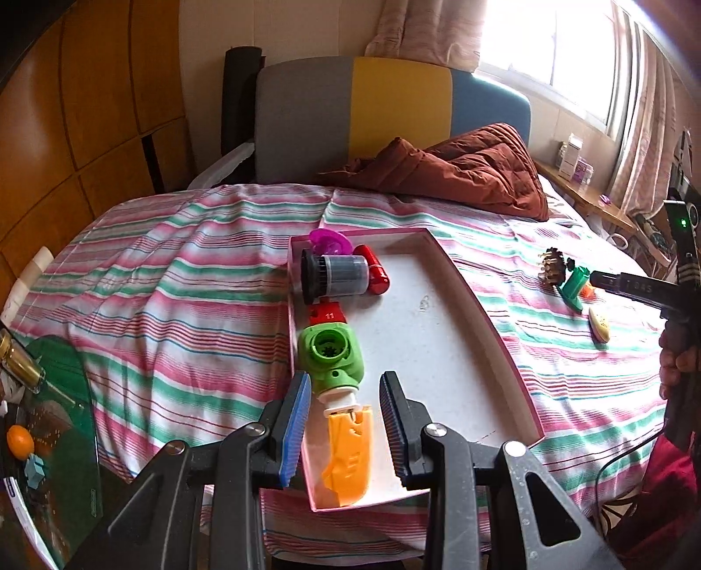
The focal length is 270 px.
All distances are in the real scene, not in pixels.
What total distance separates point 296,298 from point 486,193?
1.401ft

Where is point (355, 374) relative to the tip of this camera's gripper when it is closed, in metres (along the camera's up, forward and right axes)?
(-0.017, 0.071, 0.008)

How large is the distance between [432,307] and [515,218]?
14.99 inches

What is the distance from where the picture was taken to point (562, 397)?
0.207m

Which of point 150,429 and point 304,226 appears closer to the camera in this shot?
point 150,429

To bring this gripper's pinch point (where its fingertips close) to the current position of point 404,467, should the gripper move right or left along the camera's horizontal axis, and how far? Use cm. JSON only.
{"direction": "right", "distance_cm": 1.7}

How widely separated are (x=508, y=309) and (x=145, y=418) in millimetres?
416

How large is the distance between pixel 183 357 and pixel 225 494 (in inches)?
9.39

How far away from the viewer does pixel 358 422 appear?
6.43 inches

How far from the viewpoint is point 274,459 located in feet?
0.215

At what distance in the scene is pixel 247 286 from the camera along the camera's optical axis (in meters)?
0.312

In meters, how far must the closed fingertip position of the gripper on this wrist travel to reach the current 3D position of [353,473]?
0.073

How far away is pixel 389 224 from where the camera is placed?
415mm

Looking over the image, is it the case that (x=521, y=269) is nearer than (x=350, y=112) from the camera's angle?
Yes

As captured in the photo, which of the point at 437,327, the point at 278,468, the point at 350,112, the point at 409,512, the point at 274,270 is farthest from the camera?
the point at 350,112

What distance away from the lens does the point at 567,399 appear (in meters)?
0.205

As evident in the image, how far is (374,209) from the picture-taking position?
1.447 ft

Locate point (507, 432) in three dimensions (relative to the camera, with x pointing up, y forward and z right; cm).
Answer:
(-11.1, 18.7, 14.3)

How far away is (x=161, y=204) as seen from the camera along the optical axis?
502 millimetres

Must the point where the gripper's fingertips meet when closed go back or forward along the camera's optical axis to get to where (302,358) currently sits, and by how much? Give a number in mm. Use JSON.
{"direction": "forward", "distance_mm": 77}

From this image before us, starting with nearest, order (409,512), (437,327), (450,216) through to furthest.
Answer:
(409,512) < (437,327) < (450,216)

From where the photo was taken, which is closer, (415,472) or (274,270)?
(415,472)

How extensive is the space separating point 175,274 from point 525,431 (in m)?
0.443

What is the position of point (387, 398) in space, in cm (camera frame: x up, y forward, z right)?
(-3.5, 9.7, 1.6)

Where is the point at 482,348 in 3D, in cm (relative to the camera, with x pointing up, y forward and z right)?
(-4.3, 24.7, 14.0)

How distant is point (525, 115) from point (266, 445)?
4.217 ft

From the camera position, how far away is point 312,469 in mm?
175
